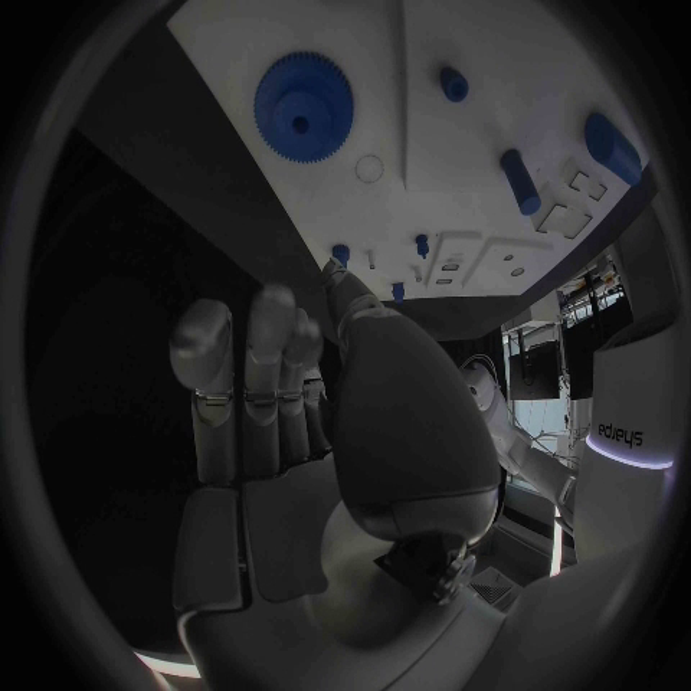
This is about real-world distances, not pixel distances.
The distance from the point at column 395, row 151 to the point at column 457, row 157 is 2 in.
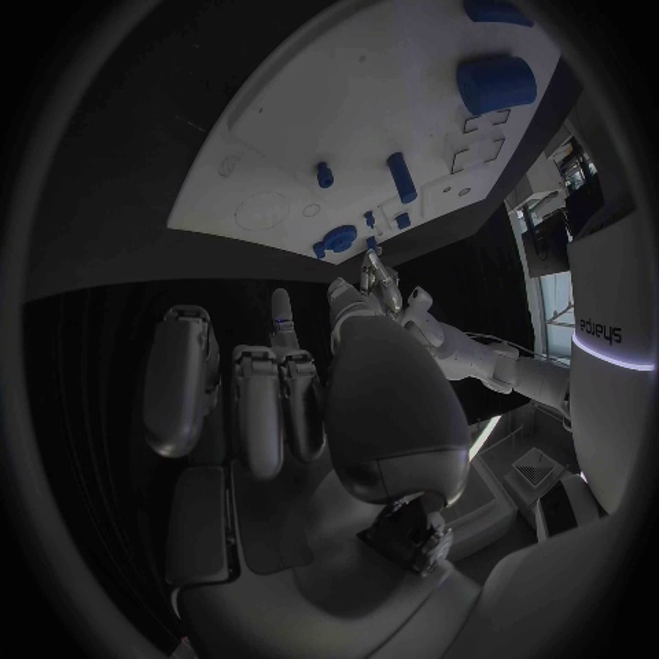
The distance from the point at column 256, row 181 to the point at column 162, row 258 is 6 in.
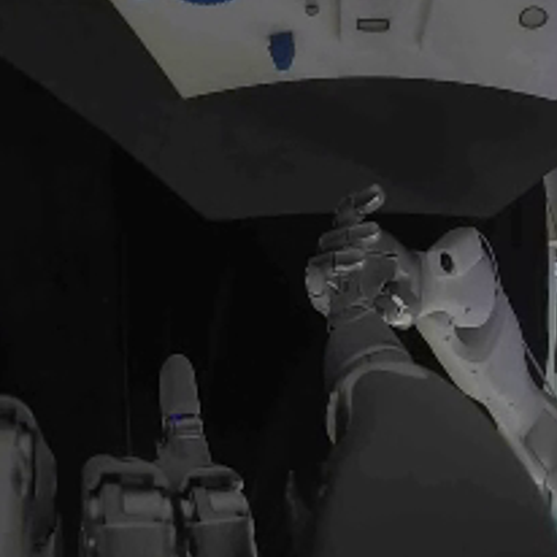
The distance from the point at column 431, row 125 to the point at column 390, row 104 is 3 in.
